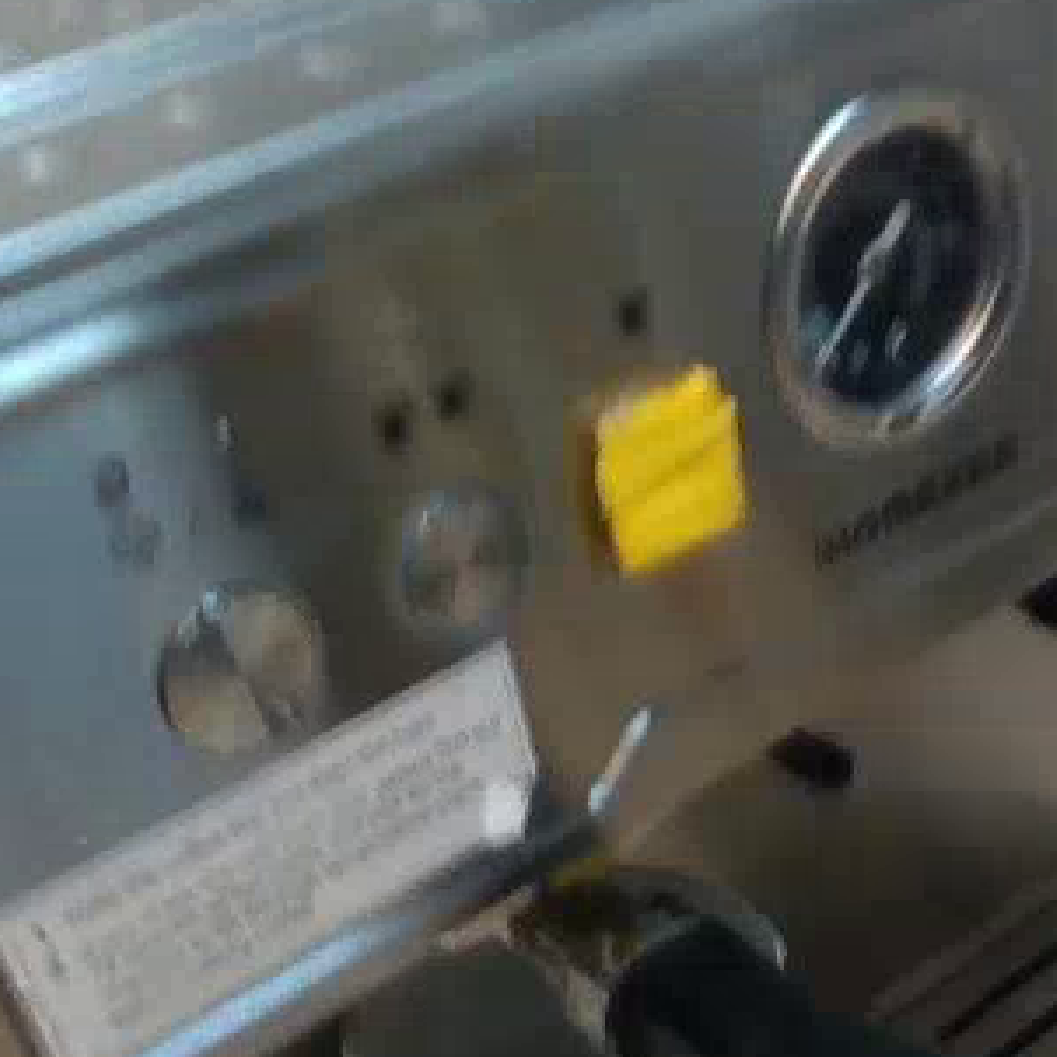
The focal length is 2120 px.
**With y measured downward from the top of the image, whose center has the lower y number, the yellow button at 670,446 or the round gauge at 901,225?**
The round gauge.

**Looking from the bottom of the picture upward, is the round gauge seen later than the yellow button at 670,446?**
Yes.

**If the photo is rotated 180 degrees, on which side of the round gauge does the yellow button at 670,446 appear, left or right?**
Right.

**A horizontal scan of the image sees the yellow button at 670,446 before the round gauge. At which edge, left or right, does the scan finish?**
Right.

